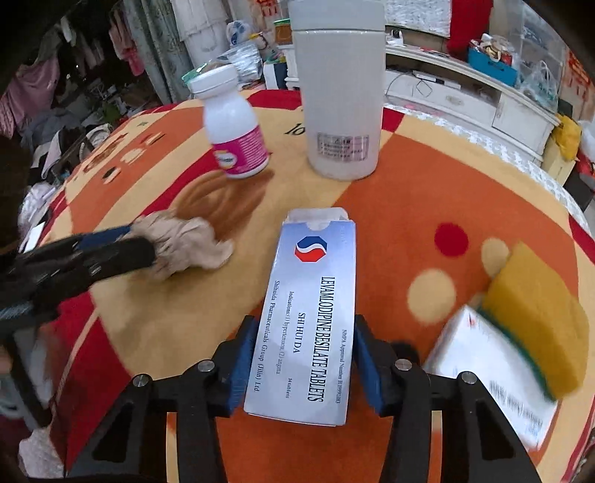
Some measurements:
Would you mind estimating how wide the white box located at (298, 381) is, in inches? 1.8 inches
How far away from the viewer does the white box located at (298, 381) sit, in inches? 3.6 inches
